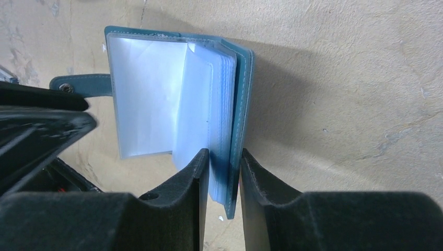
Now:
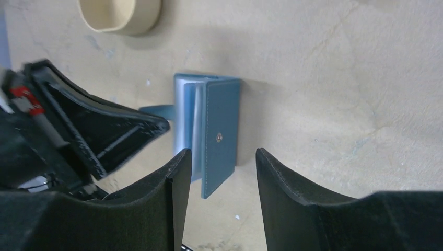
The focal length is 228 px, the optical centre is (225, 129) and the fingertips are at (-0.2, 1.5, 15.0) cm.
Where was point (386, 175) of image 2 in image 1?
[431, 186]
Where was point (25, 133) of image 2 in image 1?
out of view
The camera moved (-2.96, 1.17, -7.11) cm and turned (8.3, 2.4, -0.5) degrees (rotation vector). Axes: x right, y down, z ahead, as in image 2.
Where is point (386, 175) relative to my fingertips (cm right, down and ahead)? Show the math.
Same point in image 1: (431, 186)
Lens distortion: small
Corrected for the turn = (431, 186) rotated by (-8.3, -2.4, 0.5) degrees = (423, 222)
Shift in y = 222 − 175 = 47 px
Pixels from centre = 222 − 129 = 93 px
Depth = (focal length × move down − pixels from centre × move ahead) / shift = (228 × 1.17 − 93 × (-7.11)) / 47 = (266.76 − (-661.23)) / 47 = 927.99 / 47 = 19.7 cm
Right of the camera ≈ 14.1 cm
Down from the camera ≈ 4.0 cm
Offset = (right, down, depth) − fingertips = (14.1, 4.0, 19.7) − (-0.2, 1.5, 15.0) = (14.3, 2.5, 4.7) cm
Between the fingers? no
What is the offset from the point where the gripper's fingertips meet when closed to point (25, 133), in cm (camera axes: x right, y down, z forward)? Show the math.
Same point in image 1: out of view, so can't triangulate
Depth by eye ≈ 14.8 cm
Right of the camera ≈ -13.2 cm
Down from the camera ≈ 0.3 cm
Offset = (right, down, depth) − fingertips = (-13.2, 0.3, 14.8) − (-0.2, 1.5, 15.0) = (-13.0, -1.2, -0.2) cm
Between the fingers? no
